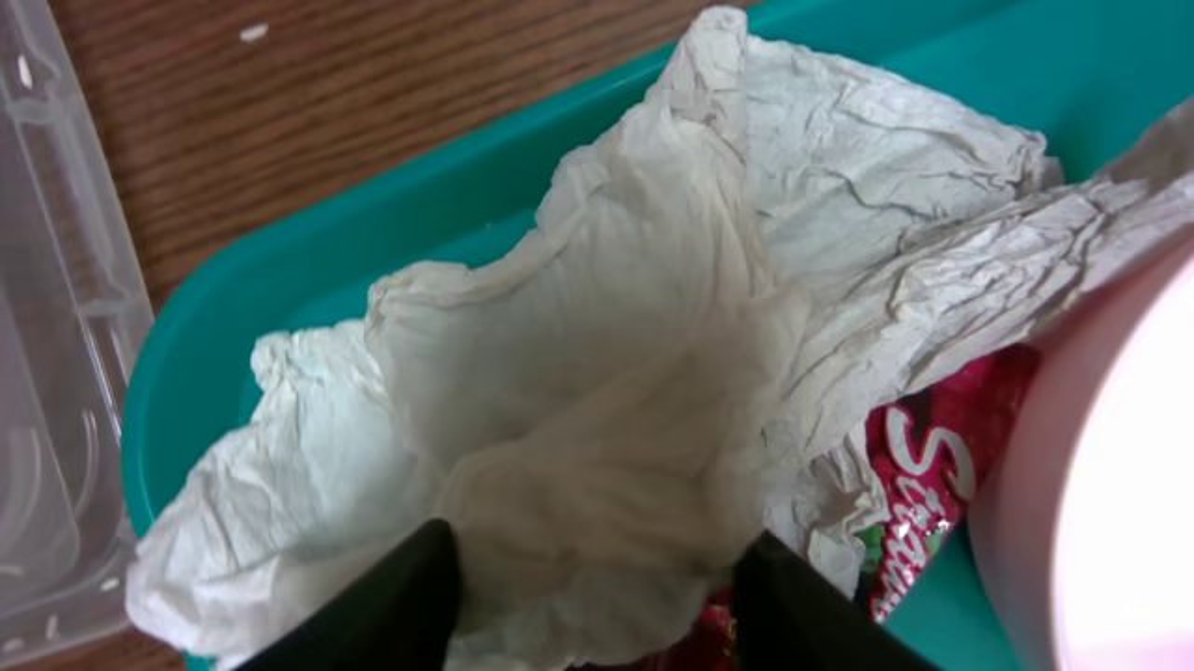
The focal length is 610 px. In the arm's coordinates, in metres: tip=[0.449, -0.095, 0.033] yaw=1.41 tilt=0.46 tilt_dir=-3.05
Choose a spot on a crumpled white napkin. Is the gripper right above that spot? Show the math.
Crumpled white napkin: at (635, 373)
Where the gripper would land: (592, 552)
Gap right in the picture ≈ 0.007 m
Gap up in the picture ≈ 0.028 m
Picture right, in the arm's axes = (cos(yaw), sin(yaw)) = (cos(1.41), sin(1.41)) = (0.160, 0.987)
Picture up, in the arm's axes = (-sin(yaw), cos(yaw)) = (-0.987, 0.160)
Move = gap right × picture right + gap up × picture up = 0.007 × (0.160, 0.987) + 0.028 × (-0.987, 0.160) = (-0.027, 0.011) m
Goal = tip + move = (0.449, -0.095) + (-0.027, 0.011) = (0.422, -0.084) m
Distance to move = √((-0.027)² + 0.011²) = 0.029 m
Lined up (within 0.02 m)? 0.029 ≥ 0.02, so no
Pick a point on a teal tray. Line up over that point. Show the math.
Teal tray: at (206, 355)
Where the gripper would land: (592, 552)
Gap right in the picture ≈ -0.088 m
Gap up in the picture ≈ 0.028 m
Picture right, in the arm's axes = (cos(yaw), sin(yaw)) = (cos(1.41), sin(1.41)) = (0.160, 0.987)
Picture up, in the arm's axes = (-sin(yaw), cos(yaw)) = (-0.987, 0.160)
Move = gap right × picture right + gap up × picture up = -0.088 × (0.160, 0.987) + 0.028 × (-0.987, 0.160) = (-0.042, -0.082) m
Goal = tip + move = (0.449, -0.095) + (-0.042, -0.082) = (0.407, -0.177) m
Distance to move = √((-0.042)² + (-0.082)²) = 0.092 m
Already lined up (within 0.02 m)? 0.092 ≥ 0.02, so no
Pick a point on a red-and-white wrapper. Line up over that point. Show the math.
Red-and-white wrapper: at (926, 494)
Where the gripper would land: (592, 552)
Gap right in the picture ≈ 0.051 m
Gap up in the picture ≈ 0.010 m
Picture right, in the arm's axes = (cos(yaw), sin(yaw)) = (cos(1.41), sin(1.41)) = (0.160, 0.987)
Picture up, in the arm's axes = (-sin(yaw), cos(yaw)) = (-0.987, 0.160)
Move = gap right × picture right + gap up × picture up = 0.051 × (0.160, 0.987) + 0.010 × (-0.987, 0.160) = (-0.002, 0.052) m
Goal = tip + move = (0.449, -0.095) + (-0.002, 0.052) = (0.447, -0.043) m
Distance to move = √((-0.002)² + 0.052²) = 0.052 m
Already lined up (within 0.02 m)? 0.052 ≥ 0.02, so no
